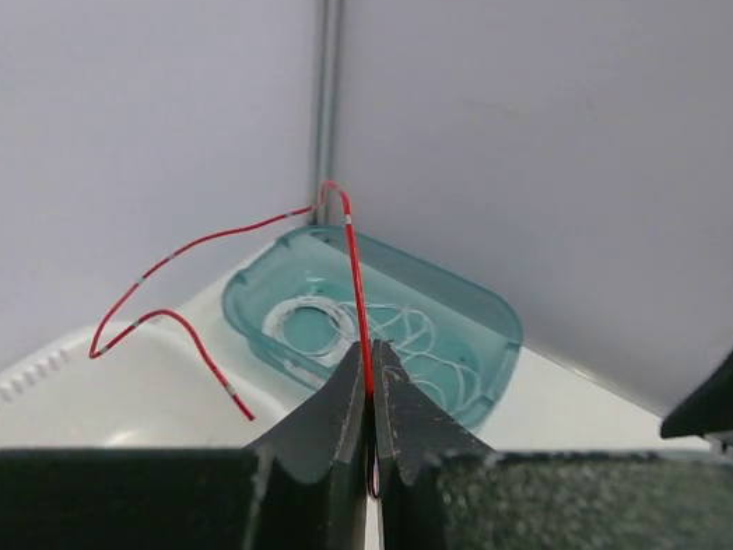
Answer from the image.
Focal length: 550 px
Tell me how far into the scene the point at 297,297 sits, measured from the camera. I need it in centimetres. A rough figure will do. Leave out the unit.
81

Could you work out the distance between the point at 413,247 and the point at 557,258 (centimetres)? A rough figure will do. Leave out the unit.
24

Estimate the camera's range to the point at 413,247. I need it in centimetres. A rough figure will do. Leave out the unit.
91

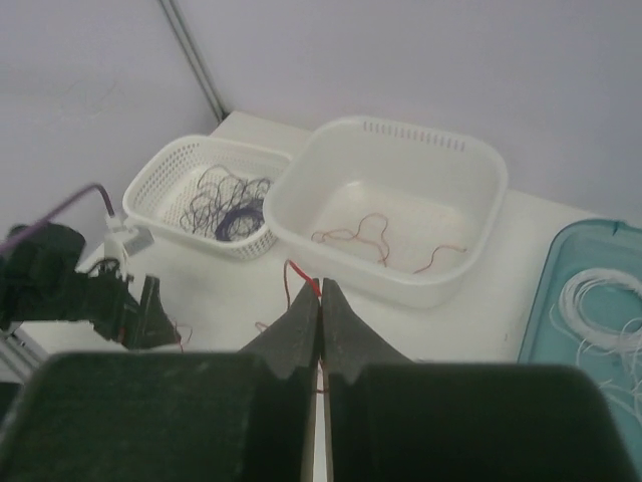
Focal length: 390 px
Tell me how far into the scene the point at 269,354 sits, measured from the camera. I need it in centimetres. A rough figure will do. Leave out the unit.
8

Could you work out the distance between the point at 269,354 and the point at 328,276 (centimetres)? A rough figure will do. Leave out the unit.
63

Estimate the camera's range to the point at 328,276. I need it in centimetres. A rough figure will do. Leave out the unit.
71

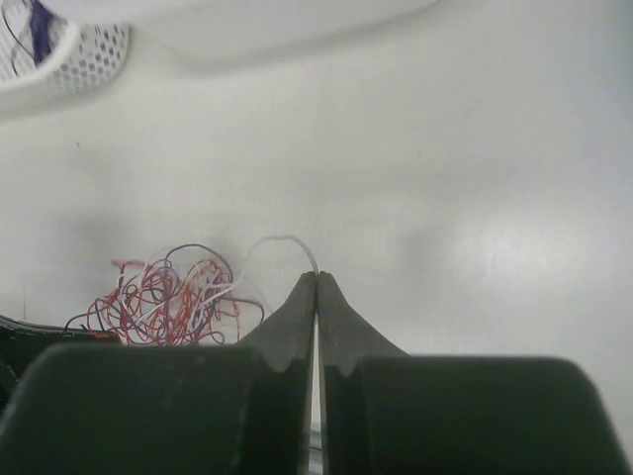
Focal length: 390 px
Tell me how far into the scene the point at 434,348 sits, measured from the camera. I need it in centimetres. A rough figure will do. Leave out the unit.
34

Could you work out the distance between the point at 57,254 and the point at 483,65 (centimetres)? A rough figure will do. Leave out the unit.
50

Estimate the camera's range to the point at 70,237. I need it in centimetres. A rough figure will do. Leave out the unit.
45

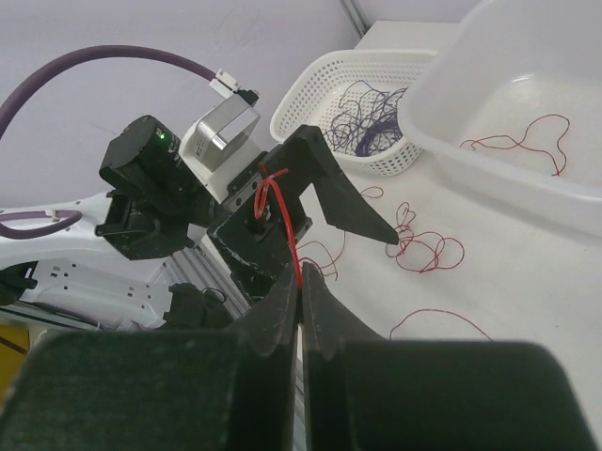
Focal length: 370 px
Tell me how far into the scene the point at 529,226 sits, measured from the camera. I need it in centimetres. A rough figure will do. Leave out the unit.
49

Could you work out the distance between the point at 313,26 and the point at 361,207 (centimetres)? A rough figure will do. Leave out the unit.
74

Estimate the camera's range to the point at 361,207. I need it in centimetres. A rough figure will do. Leave out the unit.
32

